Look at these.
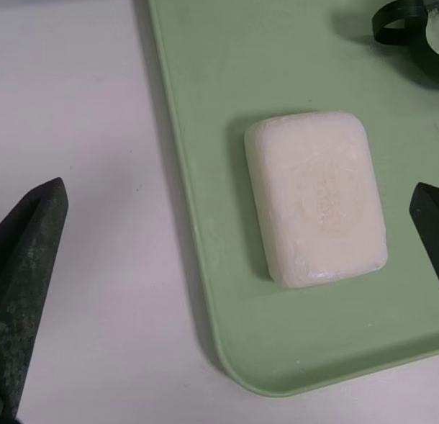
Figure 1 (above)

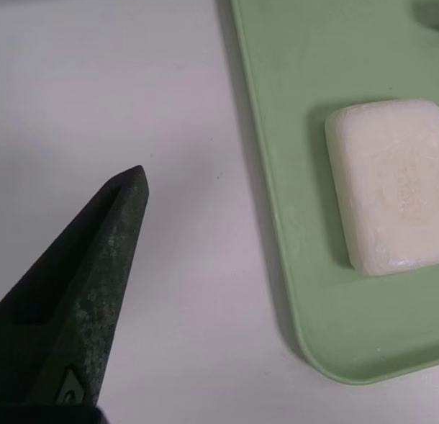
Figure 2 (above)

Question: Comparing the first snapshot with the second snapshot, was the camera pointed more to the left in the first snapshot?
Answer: no

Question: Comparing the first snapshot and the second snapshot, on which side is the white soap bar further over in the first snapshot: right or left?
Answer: left

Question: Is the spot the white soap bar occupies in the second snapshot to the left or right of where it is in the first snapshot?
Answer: right

